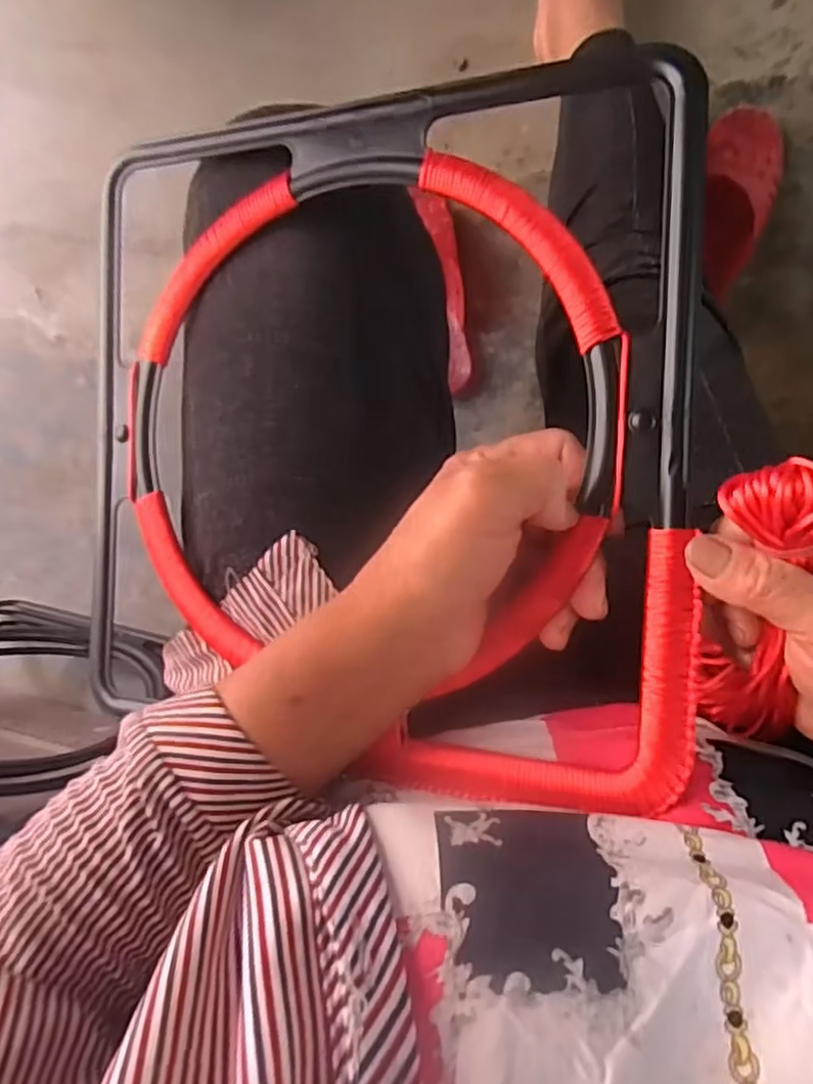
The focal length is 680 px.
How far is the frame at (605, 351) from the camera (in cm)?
33.6
